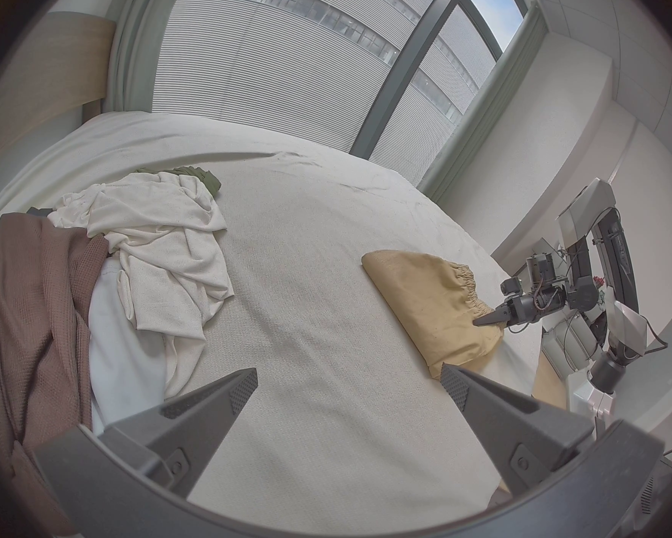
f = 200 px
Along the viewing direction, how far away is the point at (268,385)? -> 15.7 cm.
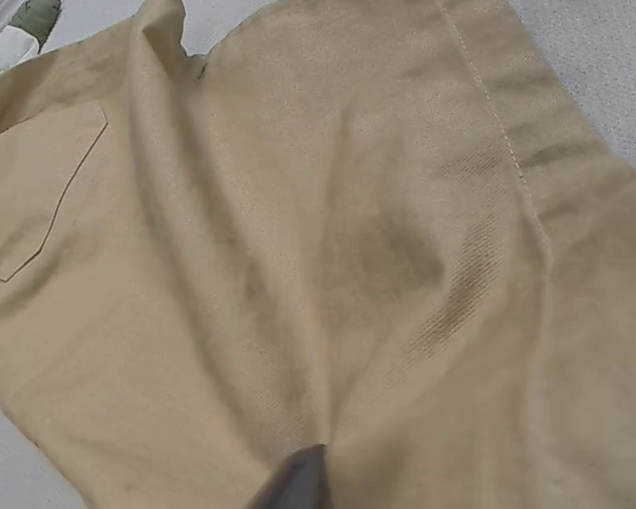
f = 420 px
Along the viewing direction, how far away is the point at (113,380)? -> 13.9 cm.
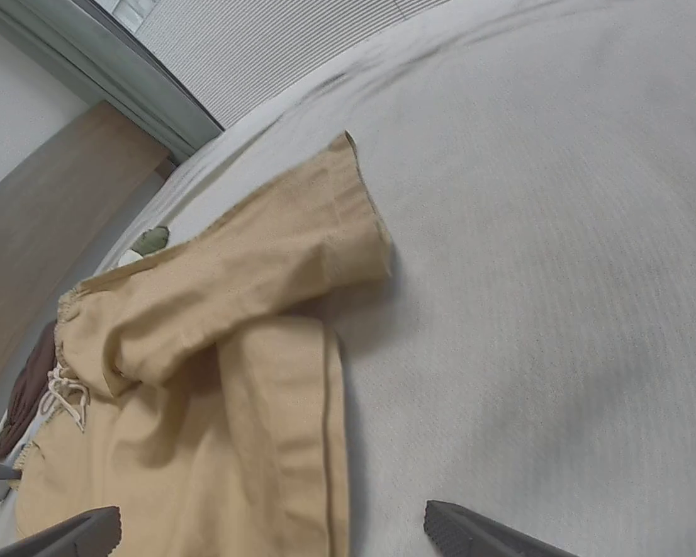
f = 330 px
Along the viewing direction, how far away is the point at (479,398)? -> 9.7 cm.
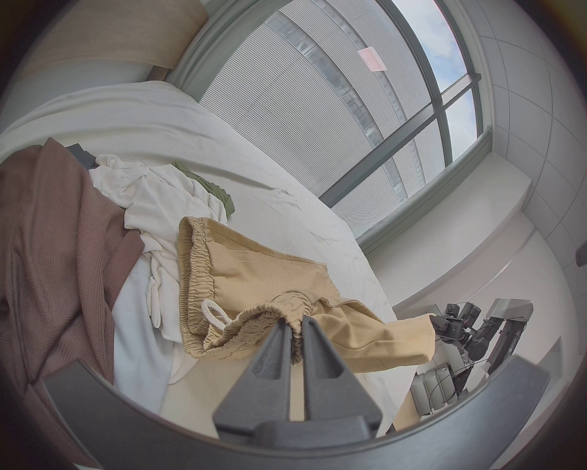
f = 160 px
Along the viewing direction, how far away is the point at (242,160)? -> 59.5 cm.
